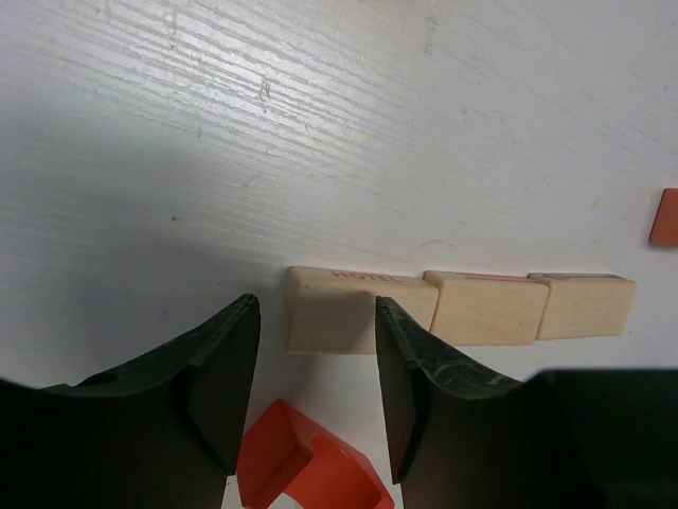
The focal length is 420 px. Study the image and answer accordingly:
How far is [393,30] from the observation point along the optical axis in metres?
0.145

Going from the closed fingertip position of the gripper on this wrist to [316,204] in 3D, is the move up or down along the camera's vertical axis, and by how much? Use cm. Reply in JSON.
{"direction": "up", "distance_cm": 3.7}

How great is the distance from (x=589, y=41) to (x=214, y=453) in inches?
8.22

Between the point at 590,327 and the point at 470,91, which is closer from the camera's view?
the point at 470,91

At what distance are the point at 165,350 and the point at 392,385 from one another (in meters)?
0.054

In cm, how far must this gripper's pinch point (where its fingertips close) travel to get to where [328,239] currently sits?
2.6

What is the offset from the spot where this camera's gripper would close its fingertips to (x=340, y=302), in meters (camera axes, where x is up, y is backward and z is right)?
(0.001, -0.002, 0.009)

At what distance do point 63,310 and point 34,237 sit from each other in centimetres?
2.5

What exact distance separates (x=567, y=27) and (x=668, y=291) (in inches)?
6.58

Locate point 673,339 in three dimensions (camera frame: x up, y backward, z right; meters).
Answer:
(-0.050, -0.254, 0.211)

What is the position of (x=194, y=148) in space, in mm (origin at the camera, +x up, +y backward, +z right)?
(35, -134, -44)

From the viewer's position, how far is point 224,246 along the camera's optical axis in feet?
0.478

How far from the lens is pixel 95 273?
13.4 cm

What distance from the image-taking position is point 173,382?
0.072 metres

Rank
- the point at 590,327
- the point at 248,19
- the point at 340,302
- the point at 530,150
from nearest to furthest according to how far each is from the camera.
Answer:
1. the point at 248,19
2. the point at 340,302
3. the point at 530,150
4. the point at 590,327

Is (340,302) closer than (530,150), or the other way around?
(340,302)

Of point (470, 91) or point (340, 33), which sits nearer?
point (340, 33)

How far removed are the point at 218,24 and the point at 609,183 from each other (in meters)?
0.189

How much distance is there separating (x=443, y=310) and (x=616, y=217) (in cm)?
11.4

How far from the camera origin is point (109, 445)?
0.055m

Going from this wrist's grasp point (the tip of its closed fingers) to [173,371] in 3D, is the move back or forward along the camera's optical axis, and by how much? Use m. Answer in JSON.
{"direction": "back", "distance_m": 0.070}

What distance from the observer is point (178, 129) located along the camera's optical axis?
0.429 ft

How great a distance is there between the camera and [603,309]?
7.94 inches

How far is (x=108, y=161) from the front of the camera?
0.127m

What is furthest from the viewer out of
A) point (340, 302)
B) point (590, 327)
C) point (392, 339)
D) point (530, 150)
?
point (590, 327)

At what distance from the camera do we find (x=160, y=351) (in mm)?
92

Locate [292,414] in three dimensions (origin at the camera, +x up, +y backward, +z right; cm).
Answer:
(-6.2, -16.5, -1.5)
